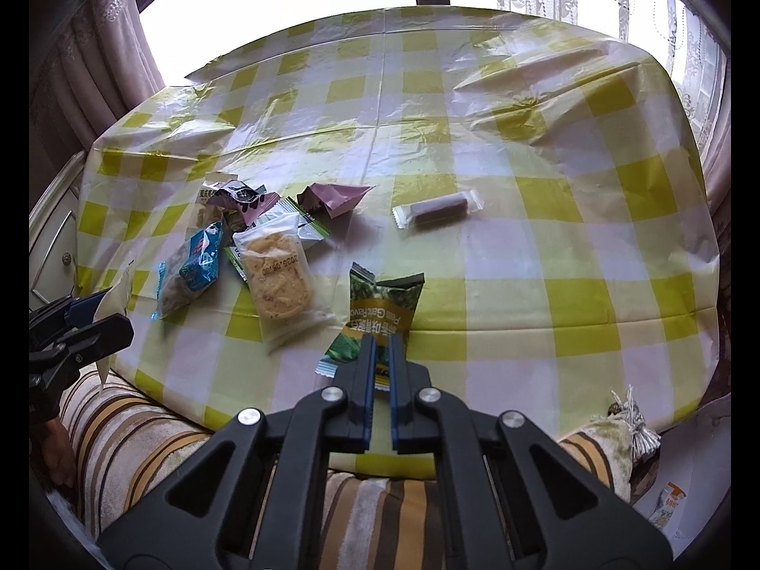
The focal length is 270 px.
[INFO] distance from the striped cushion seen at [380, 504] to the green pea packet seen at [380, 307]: 9.9 cm
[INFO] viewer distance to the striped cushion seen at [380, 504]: 8.3 cm
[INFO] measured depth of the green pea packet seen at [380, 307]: 14.2 cm
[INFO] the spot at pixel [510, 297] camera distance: 15.9 cm
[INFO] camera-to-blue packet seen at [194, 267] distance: 17.8 cm
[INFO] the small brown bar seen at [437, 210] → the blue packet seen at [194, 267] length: 19.7 cm
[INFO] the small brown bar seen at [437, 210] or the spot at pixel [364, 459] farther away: the small brown bar seen at [437, 210]
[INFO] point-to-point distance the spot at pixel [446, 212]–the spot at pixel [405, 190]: 4.9 cm
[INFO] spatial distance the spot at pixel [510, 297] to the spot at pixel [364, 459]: 13.0 cm
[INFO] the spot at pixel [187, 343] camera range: 17.4 cm
